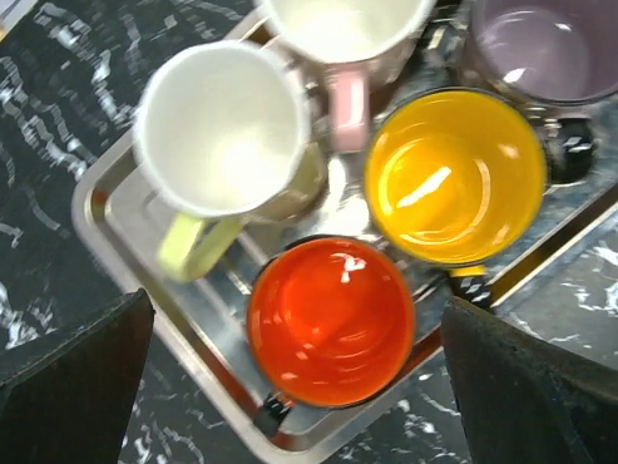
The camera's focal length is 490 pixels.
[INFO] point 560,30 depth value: 0.301 metres
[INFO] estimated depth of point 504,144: 0.254 metres
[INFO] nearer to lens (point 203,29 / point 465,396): Point 465,396
